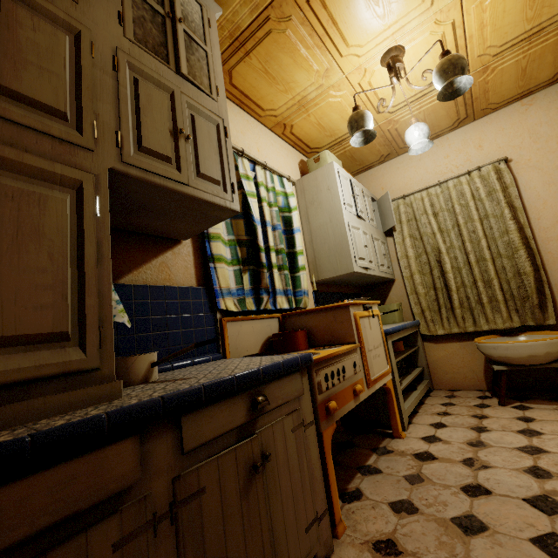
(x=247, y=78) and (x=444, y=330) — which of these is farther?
(x=444, y=330)

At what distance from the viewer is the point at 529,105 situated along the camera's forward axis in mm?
2877

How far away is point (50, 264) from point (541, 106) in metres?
4.23

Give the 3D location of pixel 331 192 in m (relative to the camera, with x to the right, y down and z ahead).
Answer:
(0.52, -0.85, 2.73)

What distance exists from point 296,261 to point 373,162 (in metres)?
2.17

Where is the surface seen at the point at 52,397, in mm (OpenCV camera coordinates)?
(-552, 288, 680)

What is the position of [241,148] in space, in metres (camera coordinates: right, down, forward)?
(-0.29, -1.02, 2.19)

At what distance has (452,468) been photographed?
1.64 metres

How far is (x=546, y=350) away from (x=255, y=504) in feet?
8.55

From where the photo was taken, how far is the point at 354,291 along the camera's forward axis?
3654mm

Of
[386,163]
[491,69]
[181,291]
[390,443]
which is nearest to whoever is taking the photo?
[181,291]

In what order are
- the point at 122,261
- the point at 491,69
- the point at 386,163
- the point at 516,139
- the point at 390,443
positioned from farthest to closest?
the point at 386,163 > the point at 516,139 > the point at 491,69 > the point at 390,443 > the point at 122,261

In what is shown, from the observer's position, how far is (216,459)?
819mm

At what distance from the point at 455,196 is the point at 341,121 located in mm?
1543

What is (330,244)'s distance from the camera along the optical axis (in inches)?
107

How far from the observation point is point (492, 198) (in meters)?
2.92

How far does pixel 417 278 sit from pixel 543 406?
62.1 inches

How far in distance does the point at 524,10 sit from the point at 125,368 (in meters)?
3.39

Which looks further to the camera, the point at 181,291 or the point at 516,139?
the point at 516,139

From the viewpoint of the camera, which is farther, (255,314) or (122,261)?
(255,314)

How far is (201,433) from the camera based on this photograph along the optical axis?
2.65ft

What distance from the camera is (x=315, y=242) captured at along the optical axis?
2.81m

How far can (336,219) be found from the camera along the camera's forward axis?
8.78 feet
